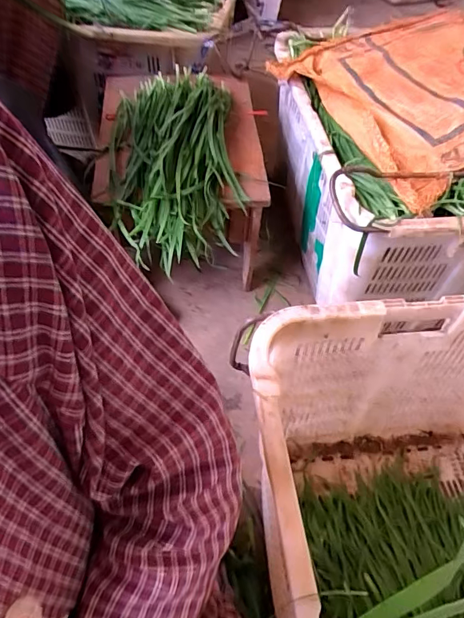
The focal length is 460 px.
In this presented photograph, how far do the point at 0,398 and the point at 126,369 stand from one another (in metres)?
0.076

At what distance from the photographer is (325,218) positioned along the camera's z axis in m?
0.852

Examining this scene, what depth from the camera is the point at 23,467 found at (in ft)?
0.789

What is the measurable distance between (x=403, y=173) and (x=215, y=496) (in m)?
0.602

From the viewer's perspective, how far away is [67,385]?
23.0 cm

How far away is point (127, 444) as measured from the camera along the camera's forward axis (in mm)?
297

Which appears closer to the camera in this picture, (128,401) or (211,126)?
(128,401)

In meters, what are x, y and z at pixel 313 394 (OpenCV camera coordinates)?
(0.126, 0.132, 0.708)

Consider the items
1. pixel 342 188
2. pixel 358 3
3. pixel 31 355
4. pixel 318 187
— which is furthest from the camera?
pixel 358 3

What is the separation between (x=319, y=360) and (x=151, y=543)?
0.391 metres

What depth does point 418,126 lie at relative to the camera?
0.790m

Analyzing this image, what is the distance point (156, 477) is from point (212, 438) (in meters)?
0.044

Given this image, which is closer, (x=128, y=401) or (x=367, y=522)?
(x=128, y=401)

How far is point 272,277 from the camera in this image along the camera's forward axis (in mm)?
1089

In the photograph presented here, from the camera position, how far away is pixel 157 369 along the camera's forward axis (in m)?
0.294

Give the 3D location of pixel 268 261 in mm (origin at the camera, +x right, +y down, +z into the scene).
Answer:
(90, -118, 1131)

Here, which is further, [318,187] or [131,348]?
[318,187]

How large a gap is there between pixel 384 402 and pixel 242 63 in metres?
0.891

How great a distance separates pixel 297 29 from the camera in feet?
3.296

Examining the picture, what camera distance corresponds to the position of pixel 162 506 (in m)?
0.310

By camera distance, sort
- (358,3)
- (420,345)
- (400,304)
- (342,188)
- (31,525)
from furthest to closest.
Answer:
(358,3) → (342,188) → (420,345) → (400,304) → (31,525)

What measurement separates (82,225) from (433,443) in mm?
816

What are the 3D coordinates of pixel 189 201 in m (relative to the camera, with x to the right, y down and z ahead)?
(-0.075, -0.190, 0.804)
